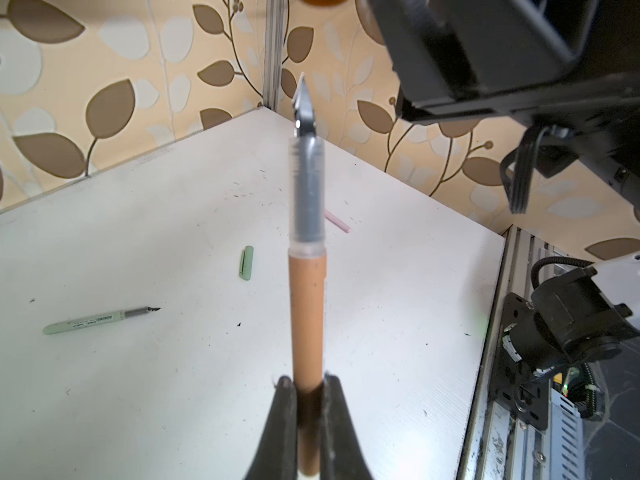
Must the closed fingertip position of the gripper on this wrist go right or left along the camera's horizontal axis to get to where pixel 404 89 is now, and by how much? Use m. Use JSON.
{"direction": "right", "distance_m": 0.037}

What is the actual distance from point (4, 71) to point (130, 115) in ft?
0.560

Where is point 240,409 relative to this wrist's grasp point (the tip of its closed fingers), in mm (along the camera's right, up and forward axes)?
(-87, -128, 203)

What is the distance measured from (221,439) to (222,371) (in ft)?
0.212

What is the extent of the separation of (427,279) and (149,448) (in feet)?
1.425

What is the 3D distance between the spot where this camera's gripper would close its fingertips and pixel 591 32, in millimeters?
129

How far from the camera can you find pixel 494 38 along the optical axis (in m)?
0.076

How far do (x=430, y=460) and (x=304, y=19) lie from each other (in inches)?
32.64

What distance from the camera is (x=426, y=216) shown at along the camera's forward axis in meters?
0.583

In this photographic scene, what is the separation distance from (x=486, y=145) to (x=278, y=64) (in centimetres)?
55.9

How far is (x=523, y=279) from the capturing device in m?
0.521

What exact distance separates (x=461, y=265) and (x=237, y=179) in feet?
1.521

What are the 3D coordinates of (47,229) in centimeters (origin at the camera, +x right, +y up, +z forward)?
(-41.7, 1.5, 38.9)

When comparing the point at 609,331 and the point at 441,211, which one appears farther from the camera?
the point at 441,211

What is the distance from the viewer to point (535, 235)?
0.620 meters

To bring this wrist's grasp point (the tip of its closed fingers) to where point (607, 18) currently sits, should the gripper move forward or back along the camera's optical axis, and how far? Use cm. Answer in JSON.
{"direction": "back", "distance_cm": 2.3}

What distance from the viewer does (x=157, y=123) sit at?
1.821ft

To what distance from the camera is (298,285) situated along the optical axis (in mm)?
75

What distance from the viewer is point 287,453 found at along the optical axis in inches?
2.49

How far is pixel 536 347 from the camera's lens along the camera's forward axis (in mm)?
369

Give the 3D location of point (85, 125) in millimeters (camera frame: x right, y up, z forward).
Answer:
(-415, 189, 453)

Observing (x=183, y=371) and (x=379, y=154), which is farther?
(x=379, y=154)

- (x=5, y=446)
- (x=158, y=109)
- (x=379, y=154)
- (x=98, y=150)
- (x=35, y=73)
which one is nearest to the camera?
(x=5, y=446)

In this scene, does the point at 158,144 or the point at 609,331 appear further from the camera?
the point at 158,144

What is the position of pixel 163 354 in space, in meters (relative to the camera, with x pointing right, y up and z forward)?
(-0.191, -0.130, 0.316)

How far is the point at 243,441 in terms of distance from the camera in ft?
0.920

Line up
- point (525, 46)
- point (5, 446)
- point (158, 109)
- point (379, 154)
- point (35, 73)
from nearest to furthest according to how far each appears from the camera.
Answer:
1. point (525, 46)
2. point (5, 446)
3. point (35, 73)
4. point (158, 109)
5. point (379, 154)
